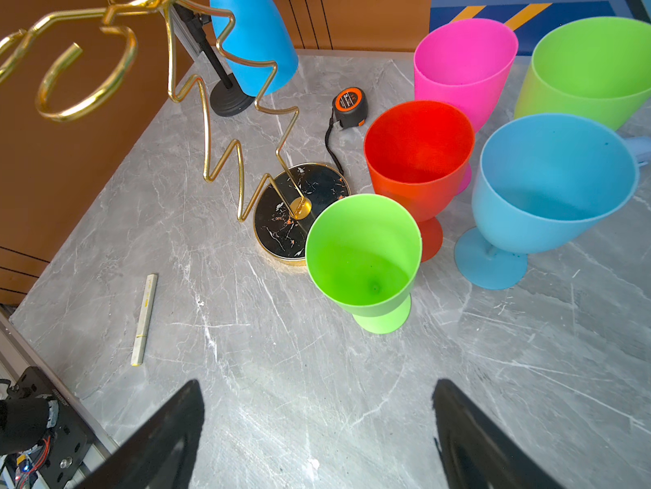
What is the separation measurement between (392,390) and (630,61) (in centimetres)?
34.3

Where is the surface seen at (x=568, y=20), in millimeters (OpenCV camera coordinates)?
(346, -296, 392)

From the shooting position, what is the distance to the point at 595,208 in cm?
20.1

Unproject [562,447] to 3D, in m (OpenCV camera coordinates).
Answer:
(0.214, 0.171, 0.257)

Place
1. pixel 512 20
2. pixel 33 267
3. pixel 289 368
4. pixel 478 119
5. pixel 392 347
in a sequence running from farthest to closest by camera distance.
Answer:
pixel 33 267
pixel 512 20
pixel 289 368
pixel 392 347
pixel 478 119

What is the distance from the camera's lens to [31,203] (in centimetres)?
54.6

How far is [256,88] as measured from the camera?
1.068 ft

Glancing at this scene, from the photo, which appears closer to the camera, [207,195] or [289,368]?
[289,368]

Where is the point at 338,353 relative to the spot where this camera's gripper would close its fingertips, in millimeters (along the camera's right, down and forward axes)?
(17, 75, 240)

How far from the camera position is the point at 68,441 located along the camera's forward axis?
0.38 metres

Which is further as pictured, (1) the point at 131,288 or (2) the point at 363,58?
(2) the point at 363,58

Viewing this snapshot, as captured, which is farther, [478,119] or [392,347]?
[392,347]

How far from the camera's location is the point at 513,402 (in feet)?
0.91

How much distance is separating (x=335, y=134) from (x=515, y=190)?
0.29 meters

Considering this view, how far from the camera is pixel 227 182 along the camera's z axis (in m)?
0.50

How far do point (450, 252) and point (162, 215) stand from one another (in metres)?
0.50

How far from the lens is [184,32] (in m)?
0.70

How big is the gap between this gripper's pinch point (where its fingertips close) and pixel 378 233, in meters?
0.17

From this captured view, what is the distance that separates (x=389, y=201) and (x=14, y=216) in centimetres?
74.6

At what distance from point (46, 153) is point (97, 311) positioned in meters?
0.34

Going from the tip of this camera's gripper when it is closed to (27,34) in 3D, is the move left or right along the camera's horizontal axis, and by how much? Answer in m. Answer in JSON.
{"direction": "left", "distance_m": 0.172}

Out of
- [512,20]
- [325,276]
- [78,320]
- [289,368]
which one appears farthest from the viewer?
[78,320]

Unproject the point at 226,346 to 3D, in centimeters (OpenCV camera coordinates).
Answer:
(-13.8, 13.0, 37.8)

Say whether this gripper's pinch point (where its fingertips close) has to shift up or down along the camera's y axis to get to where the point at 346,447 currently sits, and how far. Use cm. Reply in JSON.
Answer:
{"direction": "down", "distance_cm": 15.4}

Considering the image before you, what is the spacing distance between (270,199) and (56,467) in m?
0.45

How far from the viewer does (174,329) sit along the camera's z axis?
409mm

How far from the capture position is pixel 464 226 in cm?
35.3
